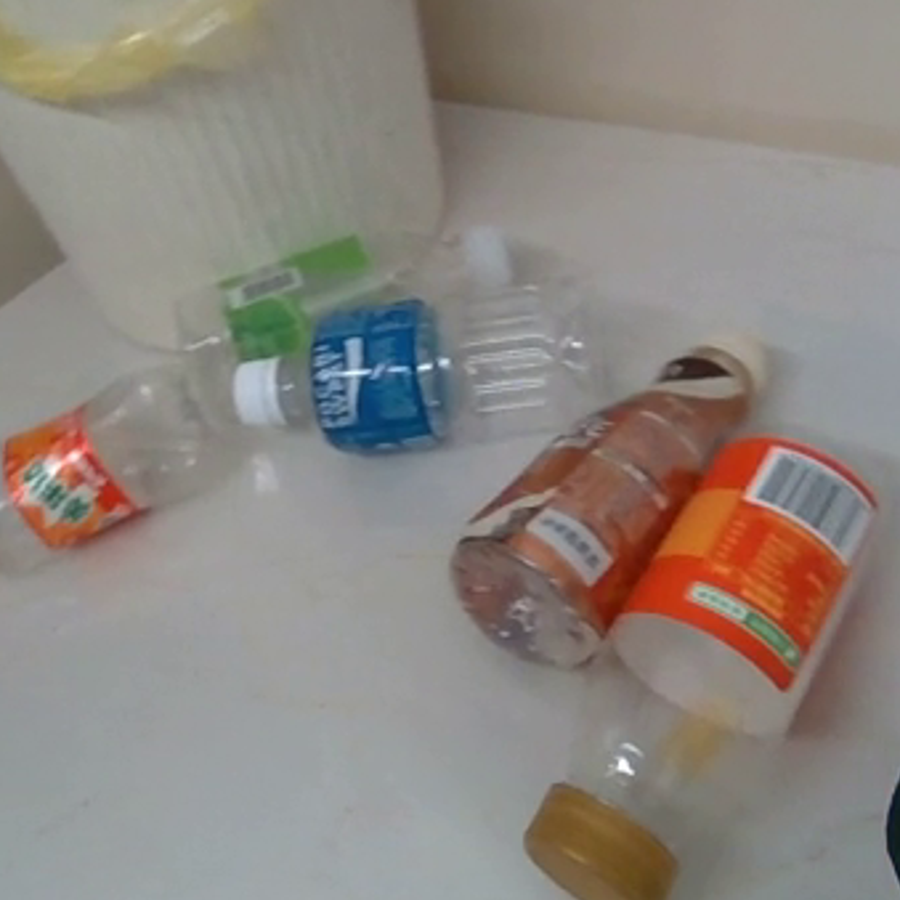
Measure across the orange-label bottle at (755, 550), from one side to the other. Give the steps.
Physical span ≈ 5.2 cm
Edge pixels: (680, 513), (842, 593)
Apparent span = √((842 - 680)² + (593 - 513)²) = 181 px
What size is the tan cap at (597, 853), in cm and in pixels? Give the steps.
Physical span ≈ 4.0 cm
Edge pixels: (534, 816), (668, 896)
Apparent span = √((668 - 534)² + (896 - 816)²) = 156 px
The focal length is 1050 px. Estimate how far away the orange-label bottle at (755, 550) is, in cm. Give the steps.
Depth = focal length · physical span / apparent span = 1050 · 5.2 / 181 = 30.2 cm
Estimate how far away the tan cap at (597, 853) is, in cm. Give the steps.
Depth = focal length · physical span / apparent span = 1050 · 4.0 / 156 = 26.9 cm
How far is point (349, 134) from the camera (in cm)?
50.5
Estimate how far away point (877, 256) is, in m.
0.48
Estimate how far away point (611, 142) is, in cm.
62.1
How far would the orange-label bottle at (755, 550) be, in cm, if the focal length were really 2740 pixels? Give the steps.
Depth = focal length · physical span / apparent span = 2740 · 5.2 / 181 = 78.7 cm
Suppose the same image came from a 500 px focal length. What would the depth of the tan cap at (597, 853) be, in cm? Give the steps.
Depth = focal length · physical span / apparent span = 500 · 4.0 / 156 = 12.8 cm
